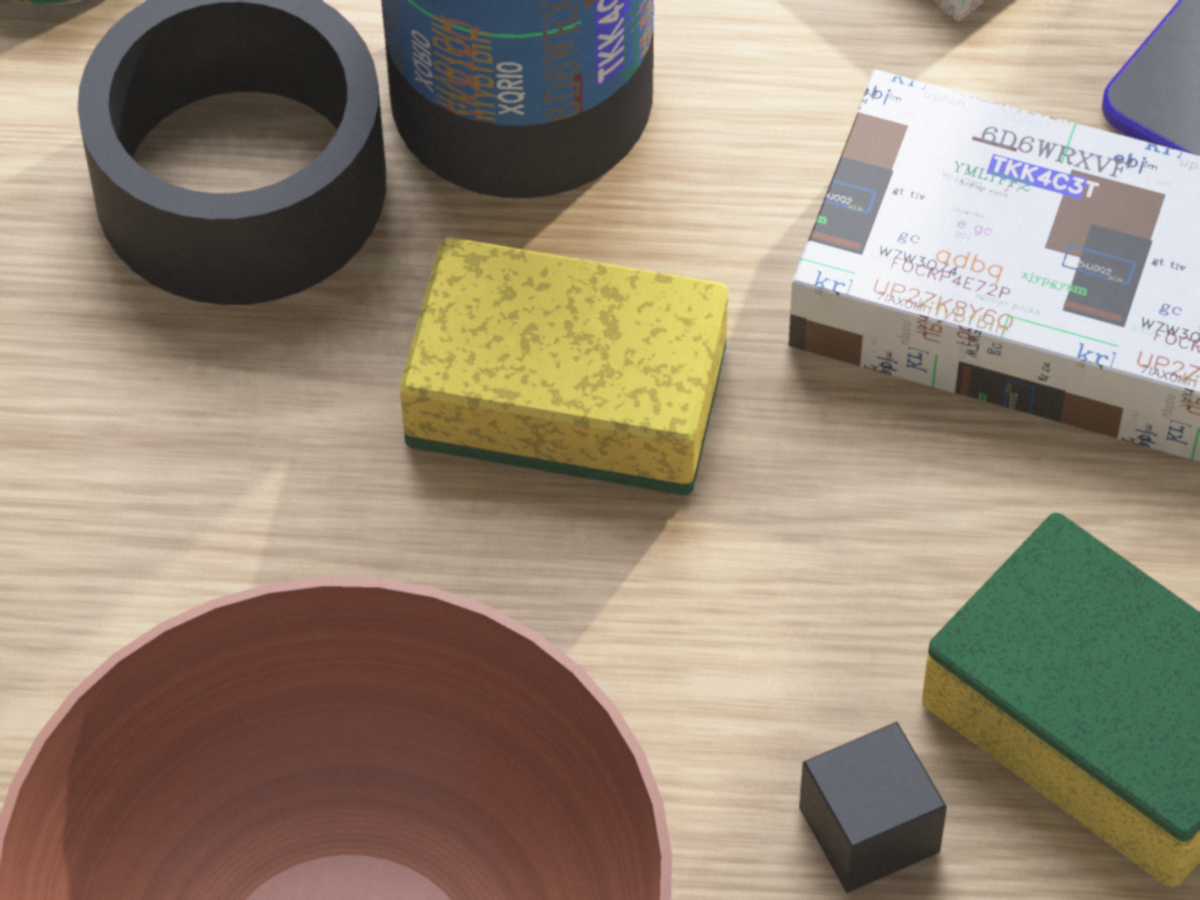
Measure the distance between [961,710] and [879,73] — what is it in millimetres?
222

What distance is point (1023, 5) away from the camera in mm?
1326

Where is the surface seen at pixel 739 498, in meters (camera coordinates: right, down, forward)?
(0.043, 0.015, 1.224)

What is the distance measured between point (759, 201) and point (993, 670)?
20.8 centimetres

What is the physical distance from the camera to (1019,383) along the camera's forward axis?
48.29 inches

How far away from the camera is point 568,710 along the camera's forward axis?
3.680ft

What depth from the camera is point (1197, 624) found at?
115.7 centimetres

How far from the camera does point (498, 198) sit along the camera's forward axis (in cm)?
128.6

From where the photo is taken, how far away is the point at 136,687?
3.690 ft

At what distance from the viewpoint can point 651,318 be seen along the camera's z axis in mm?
1219

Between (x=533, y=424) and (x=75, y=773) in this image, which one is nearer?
(x=75, y=773)

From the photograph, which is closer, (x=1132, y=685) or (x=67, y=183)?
(x=1132, y=685)

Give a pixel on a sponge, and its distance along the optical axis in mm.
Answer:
(565,365), 1210 mm

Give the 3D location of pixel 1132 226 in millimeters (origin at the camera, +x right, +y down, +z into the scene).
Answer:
(167, -70, 1232)

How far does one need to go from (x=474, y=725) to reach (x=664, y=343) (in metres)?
0.144

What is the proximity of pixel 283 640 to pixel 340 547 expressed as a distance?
82 mm

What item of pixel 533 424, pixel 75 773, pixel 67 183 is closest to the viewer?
pixel 75 773

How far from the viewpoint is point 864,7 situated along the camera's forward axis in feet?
4.351
